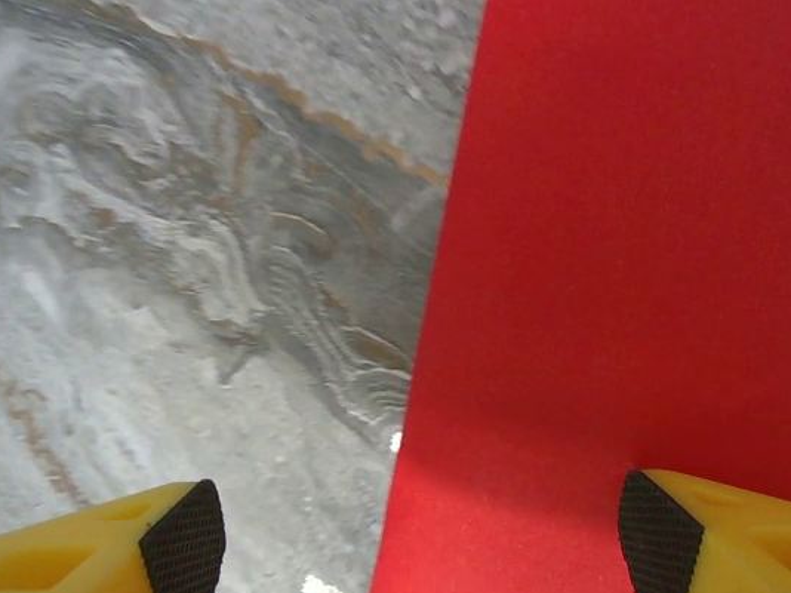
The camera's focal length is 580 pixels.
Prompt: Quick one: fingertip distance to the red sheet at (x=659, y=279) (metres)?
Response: Roughly 0.052m.

